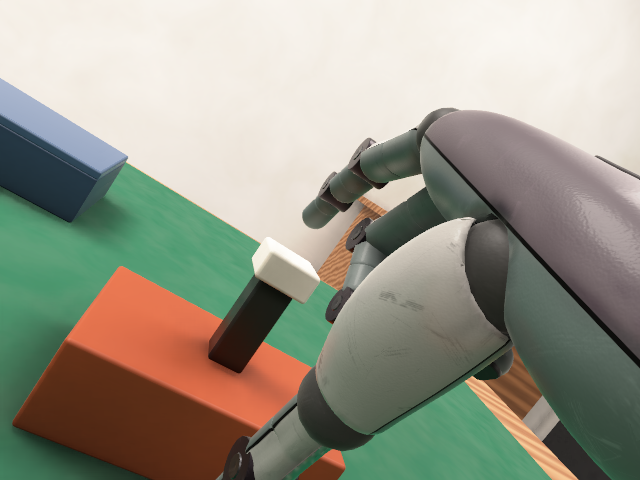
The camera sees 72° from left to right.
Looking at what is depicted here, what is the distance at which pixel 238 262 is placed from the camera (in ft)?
1.902

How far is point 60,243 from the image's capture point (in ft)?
1.091

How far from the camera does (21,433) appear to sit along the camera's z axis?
178 mm

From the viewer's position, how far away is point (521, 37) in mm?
2158

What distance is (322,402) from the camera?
105mm

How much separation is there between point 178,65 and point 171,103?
0.522 ft

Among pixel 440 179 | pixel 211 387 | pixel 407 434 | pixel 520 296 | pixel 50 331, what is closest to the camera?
pixel 520 296

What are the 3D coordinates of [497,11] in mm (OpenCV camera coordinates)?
(839, -1080, 2097)

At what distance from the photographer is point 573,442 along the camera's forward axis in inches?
105.66

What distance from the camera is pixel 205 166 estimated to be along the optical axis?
2011 millimetres

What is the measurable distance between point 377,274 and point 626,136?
9.672ft

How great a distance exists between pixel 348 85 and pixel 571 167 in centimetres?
208.9

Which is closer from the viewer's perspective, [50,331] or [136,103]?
[50,331]

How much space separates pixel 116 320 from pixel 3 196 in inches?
8.53

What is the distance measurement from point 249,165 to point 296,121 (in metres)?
0.296

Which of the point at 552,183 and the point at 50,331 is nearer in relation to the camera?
the point at 552,183

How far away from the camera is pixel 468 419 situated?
23.65 inches

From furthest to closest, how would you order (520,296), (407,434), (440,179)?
(407,434)
(440,179)
(520,296)

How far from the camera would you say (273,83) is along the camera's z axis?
1.973 m

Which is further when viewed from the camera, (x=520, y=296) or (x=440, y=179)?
(x=440, y=179)

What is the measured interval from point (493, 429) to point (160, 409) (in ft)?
1.917

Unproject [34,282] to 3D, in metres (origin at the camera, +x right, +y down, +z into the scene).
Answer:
(-0.174, 0.026, 0.270)

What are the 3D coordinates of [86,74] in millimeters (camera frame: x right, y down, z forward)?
(-952, -674, 1808)
